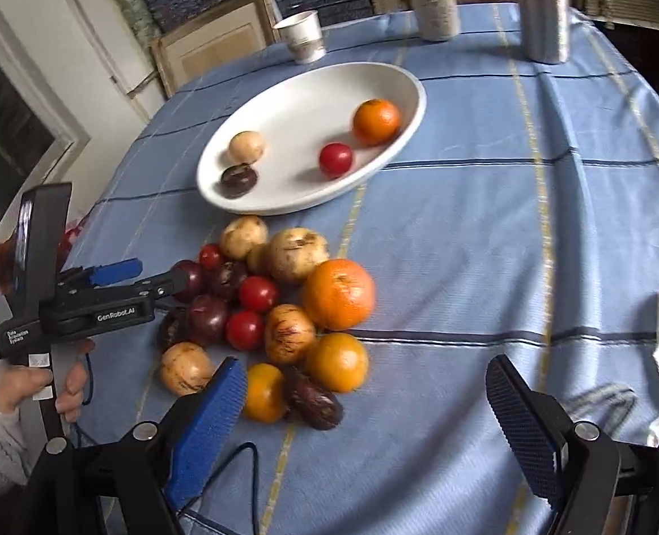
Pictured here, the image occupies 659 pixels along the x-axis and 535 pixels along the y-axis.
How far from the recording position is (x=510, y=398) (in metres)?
0.09

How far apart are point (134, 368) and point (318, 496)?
0.726ft

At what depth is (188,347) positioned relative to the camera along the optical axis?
248mm

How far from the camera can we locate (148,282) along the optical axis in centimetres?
23.8

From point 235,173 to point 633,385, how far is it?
1.243 feet

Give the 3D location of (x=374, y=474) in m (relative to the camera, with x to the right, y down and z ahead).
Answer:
(0.024, 0.123, 0.180)

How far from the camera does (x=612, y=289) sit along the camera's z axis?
0.584 ft

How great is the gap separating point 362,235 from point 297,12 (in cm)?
137.9

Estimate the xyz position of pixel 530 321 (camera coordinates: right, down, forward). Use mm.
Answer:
(125, 35, 191)

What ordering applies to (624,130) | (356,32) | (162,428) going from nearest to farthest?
1. (162,428)
2. (624,130)
3. (356,32)

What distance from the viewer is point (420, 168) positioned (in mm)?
296

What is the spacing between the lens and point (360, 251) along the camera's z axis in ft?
0.89

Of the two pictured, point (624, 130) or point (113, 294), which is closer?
point (113, 294)

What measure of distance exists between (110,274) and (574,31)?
67.6 centimetres

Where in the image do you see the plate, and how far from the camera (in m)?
[298,107], 0.417 m

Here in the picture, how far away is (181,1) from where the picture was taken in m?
1.19

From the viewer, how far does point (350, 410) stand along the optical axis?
0.682 ft

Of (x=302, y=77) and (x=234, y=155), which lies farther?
(x=302, y=77)

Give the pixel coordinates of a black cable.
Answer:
(254, 504)
